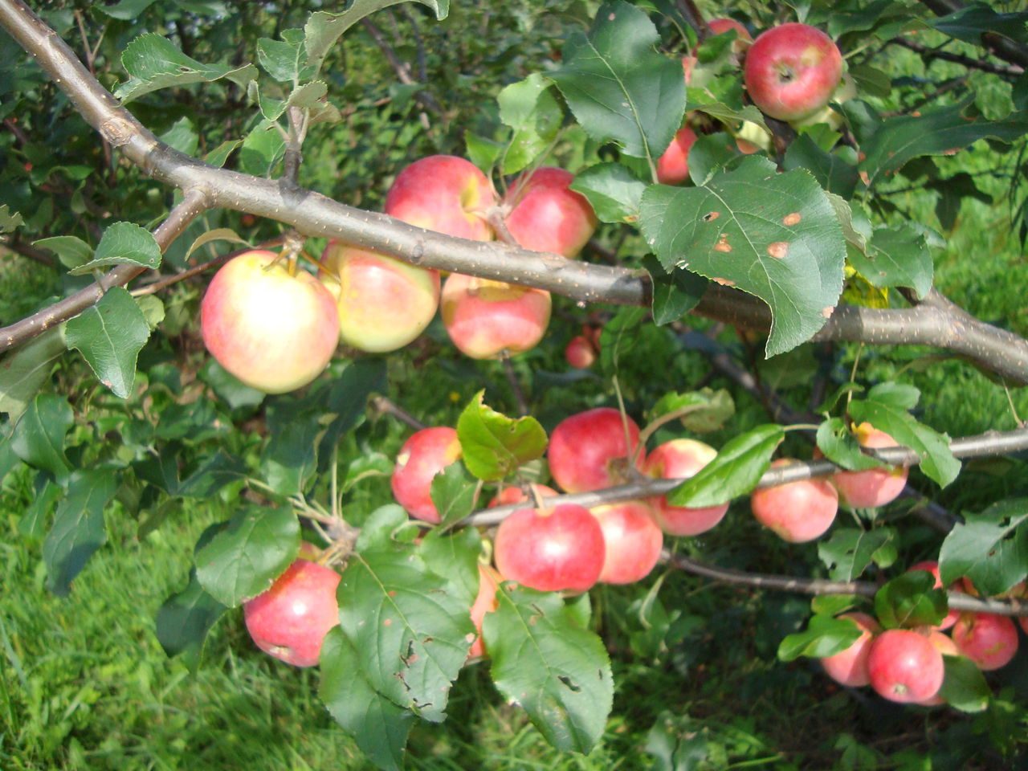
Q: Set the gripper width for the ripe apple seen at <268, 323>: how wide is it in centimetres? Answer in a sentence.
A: My estimate is 5.8 centimetres.
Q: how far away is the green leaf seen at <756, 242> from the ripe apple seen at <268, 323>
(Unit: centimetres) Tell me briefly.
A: About 22.4 centimetres, straight-line.
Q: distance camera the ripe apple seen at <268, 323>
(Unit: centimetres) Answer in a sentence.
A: The camera is 61.0 centimetres from the ripe apple seen at <268, 323>.
